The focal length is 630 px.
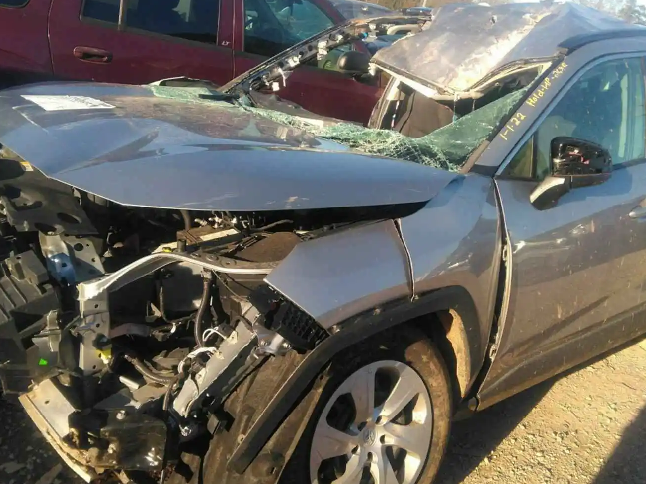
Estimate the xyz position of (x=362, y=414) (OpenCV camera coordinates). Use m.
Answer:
(0.14, 0.60, 2.25)

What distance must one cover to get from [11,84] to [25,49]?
24 centimetres

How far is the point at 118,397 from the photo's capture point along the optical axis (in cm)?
228

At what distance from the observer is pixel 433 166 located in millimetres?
2494

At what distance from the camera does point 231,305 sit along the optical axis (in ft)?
7.92

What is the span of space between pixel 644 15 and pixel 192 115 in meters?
35.1

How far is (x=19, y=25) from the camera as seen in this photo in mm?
4118

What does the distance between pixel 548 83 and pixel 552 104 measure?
97 mm

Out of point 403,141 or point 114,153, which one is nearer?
point 114,153

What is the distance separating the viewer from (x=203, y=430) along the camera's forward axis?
210 cm

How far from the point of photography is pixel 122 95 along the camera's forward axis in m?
3.15

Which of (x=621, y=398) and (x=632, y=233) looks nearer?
(x=632, y=233)

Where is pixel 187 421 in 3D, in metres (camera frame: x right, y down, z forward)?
(-0.43, 0.57, 2.06)

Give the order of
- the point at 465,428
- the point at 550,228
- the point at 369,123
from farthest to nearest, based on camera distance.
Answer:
the point at 369,123 → the point at 465,428 → the point at 550,228

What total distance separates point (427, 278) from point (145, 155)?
1.04 meters

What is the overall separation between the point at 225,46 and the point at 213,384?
3.49 meters

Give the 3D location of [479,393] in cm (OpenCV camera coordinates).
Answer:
(65, 62, 259)

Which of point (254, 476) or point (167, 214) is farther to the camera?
point (167, 214)

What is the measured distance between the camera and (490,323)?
246 cm

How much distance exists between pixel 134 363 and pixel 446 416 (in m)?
1.20

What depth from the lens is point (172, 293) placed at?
2.57 metres

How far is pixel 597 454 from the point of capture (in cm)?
311

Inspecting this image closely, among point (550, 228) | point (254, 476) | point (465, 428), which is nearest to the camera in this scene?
point (254, 476)
